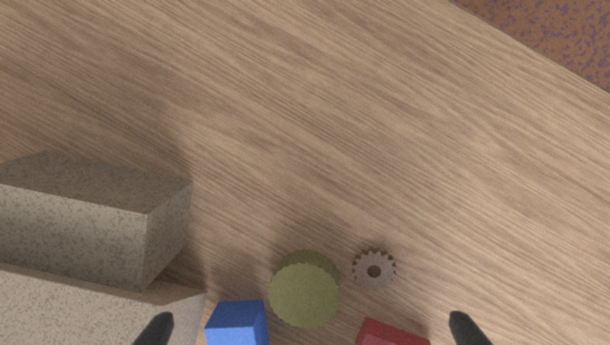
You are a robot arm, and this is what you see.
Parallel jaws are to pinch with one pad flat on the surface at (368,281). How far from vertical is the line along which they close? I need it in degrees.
1
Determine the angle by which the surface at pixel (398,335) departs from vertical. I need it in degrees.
0
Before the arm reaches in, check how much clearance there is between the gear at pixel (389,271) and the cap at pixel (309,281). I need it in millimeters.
10
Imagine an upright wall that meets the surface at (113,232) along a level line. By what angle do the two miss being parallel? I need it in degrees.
90
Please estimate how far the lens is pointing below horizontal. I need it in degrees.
74
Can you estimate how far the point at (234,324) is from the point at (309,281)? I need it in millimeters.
61
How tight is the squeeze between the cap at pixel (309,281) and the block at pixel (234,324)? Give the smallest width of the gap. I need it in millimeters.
12
